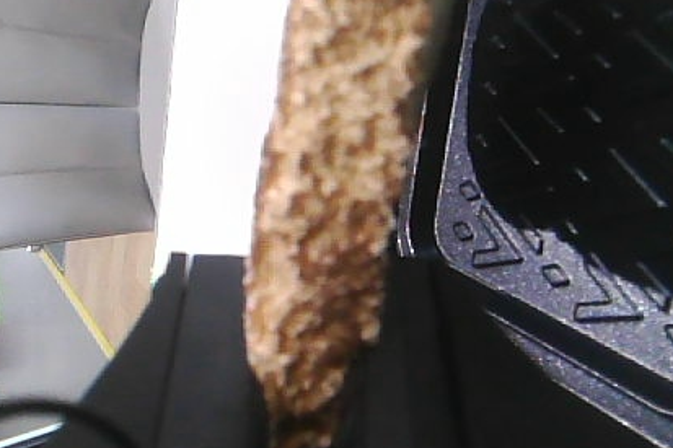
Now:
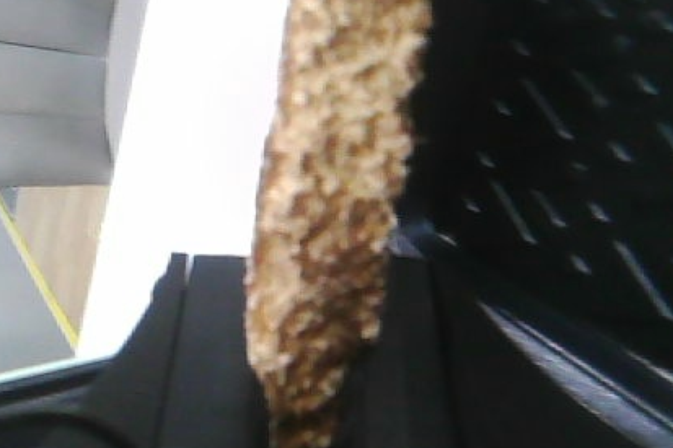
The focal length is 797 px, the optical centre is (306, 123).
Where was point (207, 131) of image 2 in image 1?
[236, 176]
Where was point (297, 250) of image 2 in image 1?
moved
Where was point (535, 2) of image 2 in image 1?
[499, 49]
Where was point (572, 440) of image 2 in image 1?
on the gripper
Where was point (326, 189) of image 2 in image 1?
moved
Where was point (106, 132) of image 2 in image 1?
[145, 180]
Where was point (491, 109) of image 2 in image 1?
[473, 144]
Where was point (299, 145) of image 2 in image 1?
moved
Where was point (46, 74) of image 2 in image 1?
[81, 129]
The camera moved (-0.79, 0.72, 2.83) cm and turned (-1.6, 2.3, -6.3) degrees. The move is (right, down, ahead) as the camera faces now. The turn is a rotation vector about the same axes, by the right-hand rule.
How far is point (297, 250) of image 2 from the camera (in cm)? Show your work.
Same point in image 1: it moved, so can't triangulate
Depth ~ 8.3 cm
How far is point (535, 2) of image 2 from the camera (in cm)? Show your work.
Same point in image 1: (499, 49)
Lens distortion: small
Corrected for the turn = (499, 49) rotated by (1.6, -2.3, 6.3) degrees = (474, 47)
Parallax in x = 474 - 535 = -61 px
Pixels from centre = 474 - 306 = 168 px
Depth = (focal length * move right - pixels from centre * move ahead) / parallax = (797 * (-0.79) - 168 * 2.83) / (-61) = (-629.63 - 475.44) / (-61) = -1105.07 / (-61) = 18.1 cm
